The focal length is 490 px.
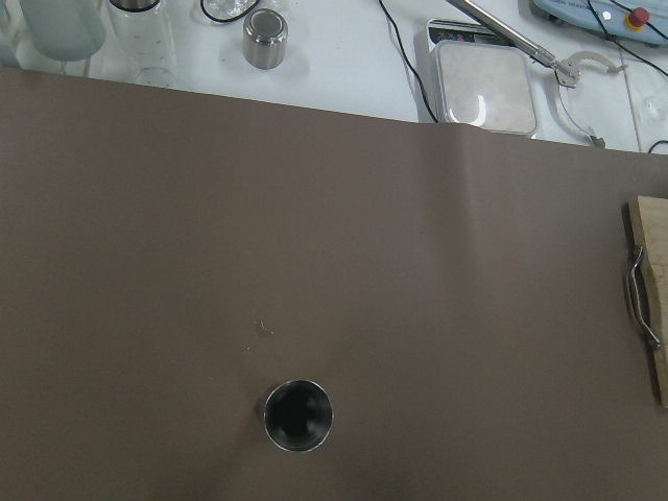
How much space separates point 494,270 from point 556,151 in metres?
0.182

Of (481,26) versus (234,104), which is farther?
(481,26)

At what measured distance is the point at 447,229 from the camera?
523 mm

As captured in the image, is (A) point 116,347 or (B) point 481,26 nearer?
(A) point 116,347

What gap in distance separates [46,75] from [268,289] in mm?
308

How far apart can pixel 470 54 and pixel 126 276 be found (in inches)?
21.49

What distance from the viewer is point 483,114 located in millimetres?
662

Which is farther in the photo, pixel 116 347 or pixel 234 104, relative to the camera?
pixel 234 104

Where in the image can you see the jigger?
[300,414]

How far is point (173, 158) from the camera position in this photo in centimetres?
48.2

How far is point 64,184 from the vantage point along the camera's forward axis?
1.484 ft

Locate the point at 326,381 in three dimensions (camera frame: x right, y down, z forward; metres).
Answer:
(-0.008, 0.119, 0.450)

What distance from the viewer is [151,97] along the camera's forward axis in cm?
49.6

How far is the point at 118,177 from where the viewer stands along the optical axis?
1.527 feet

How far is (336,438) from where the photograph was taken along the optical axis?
0.437 m

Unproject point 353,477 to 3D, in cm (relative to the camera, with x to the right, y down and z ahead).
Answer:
(1.7, 19.9, 43.0)

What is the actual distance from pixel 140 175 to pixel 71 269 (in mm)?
108

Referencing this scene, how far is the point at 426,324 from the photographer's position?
1.595 feet
